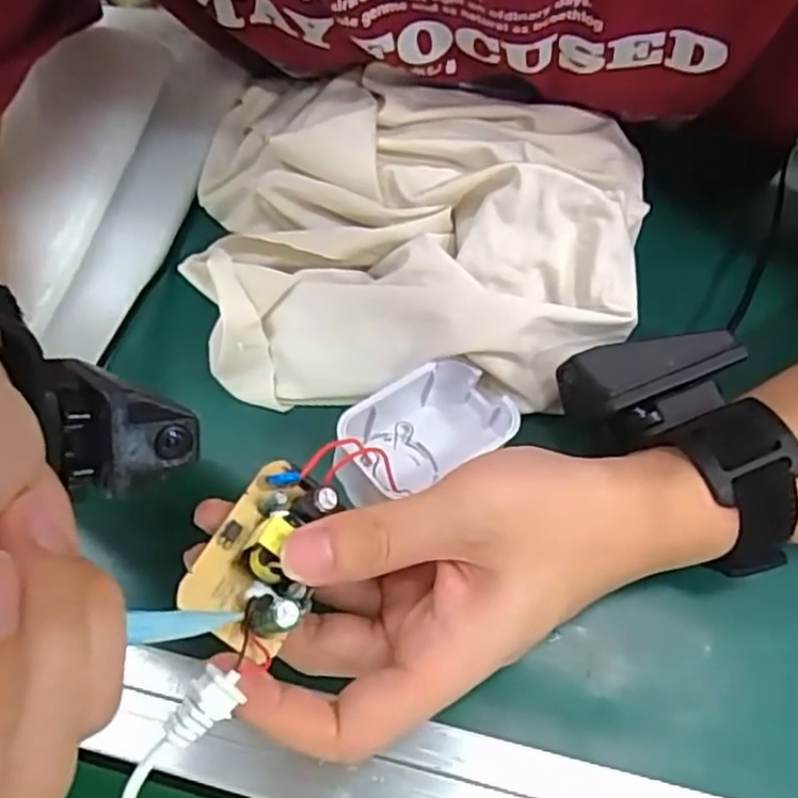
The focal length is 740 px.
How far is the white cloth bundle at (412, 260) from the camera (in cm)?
32.4
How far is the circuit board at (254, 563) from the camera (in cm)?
23.4
